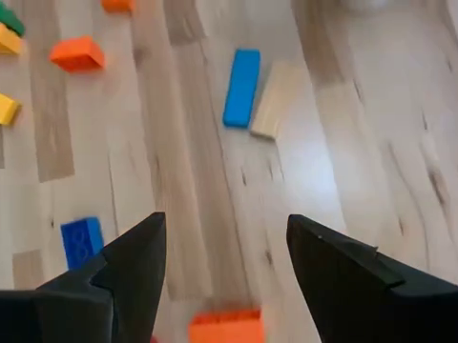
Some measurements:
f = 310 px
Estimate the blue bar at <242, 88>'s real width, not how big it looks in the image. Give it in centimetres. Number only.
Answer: 2.8
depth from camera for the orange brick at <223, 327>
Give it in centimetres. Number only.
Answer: 25.9
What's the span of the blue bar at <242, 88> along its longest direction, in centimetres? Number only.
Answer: 8.0
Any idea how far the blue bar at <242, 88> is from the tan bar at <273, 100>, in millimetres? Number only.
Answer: 33
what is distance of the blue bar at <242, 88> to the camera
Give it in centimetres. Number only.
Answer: 30.3
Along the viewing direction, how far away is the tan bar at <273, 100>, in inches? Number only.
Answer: 12.1
